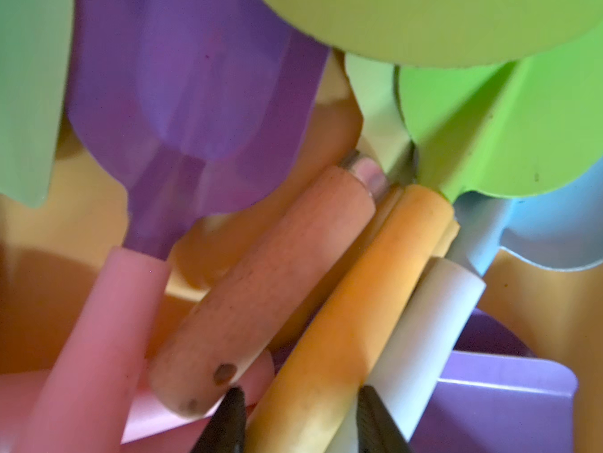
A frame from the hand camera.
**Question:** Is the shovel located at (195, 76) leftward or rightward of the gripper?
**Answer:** Easy: left.

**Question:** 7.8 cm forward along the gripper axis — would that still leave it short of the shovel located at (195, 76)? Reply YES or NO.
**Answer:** NO

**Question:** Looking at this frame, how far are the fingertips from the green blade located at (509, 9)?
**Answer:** approx 123 mm

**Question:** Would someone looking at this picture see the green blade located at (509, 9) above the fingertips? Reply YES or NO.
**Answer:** YES.

